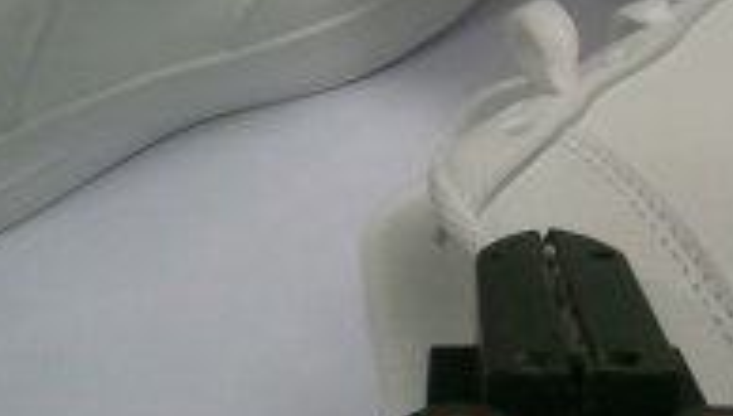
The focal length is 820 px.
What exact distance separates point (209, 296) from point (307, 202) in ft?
0.155

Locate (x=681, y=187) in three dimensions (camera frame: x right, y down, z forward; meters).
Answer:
(0.062, -0.004, 0.156)

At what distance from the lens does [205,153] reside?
32.7cm

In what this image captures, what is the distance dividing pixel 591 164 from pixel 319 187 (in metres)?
0.150

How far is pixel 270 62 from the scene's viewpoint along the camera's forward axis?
31.9 cm

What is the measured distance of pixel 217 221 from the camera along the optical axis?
0.982ft

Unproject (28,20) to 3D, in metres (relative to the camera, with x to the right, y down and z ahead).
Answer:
(-0.108, -0.060, 0.285)

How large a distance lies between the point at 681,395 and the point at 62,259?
0.879ft

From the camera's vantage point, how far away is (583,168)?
0.160 meters

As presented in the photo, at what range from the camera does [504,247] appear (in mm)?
118

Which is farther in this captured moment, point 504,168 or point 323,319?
point 323,319

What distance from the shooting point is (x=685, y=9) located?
17.4cm

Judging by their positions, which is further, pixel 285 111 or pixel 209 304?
pixel 285 111

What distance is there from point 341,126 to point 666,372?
0.817 feet

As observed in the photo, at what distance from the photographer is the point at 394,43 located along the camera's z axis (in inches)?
12.85

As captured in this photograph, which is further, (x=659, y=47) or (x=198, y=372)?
(x=198, y=372)

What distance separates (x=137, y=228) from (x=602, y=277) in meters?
0.236

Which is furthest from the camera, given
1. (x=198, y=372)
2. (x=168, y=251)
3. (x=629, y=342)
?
(x=168, y=251)

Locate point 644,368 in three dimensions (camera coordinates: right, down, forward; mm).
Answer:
(27, 15, 76)

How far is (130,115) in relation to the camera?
12.56 inches

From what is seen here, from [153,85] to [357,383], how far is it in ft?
0.466

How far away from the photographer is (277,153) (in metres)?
0.316

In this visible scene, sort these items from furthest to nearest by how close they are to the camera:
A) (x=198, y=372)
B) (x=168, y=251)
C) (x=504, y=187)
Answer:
(x=168, y=251)
(x=198, y=372)
(x=504, y=187)
